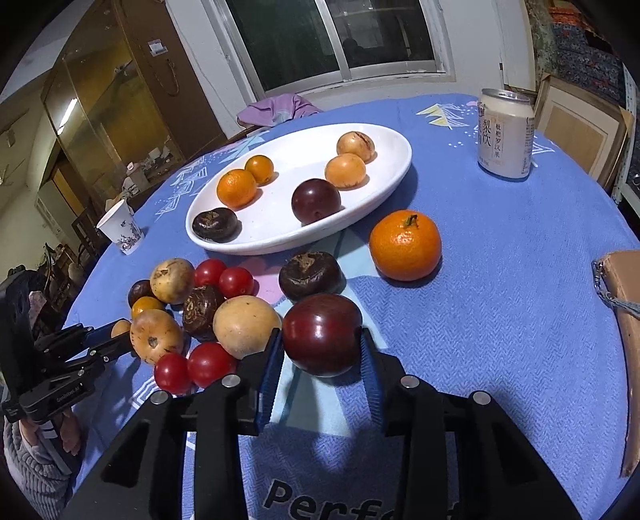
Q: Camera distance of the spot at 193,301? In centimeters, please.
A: About 16.0 cm.
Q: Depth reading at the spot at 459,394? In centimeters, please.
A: About 9.8 cm.
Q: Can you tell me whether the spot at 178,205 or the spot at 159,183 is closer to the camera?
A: The spot at 178,205.
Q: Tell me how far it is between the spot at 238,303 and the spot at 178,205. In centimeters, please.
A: About 36.7 cm.
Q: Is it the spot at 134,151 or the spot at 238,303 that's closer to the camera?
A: The spot at 238,303.
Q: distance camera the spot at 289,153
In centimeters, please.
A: About 32.4 cm.
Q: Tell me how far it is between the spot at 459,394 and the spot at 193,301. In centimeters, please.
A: About 17.6 cm.
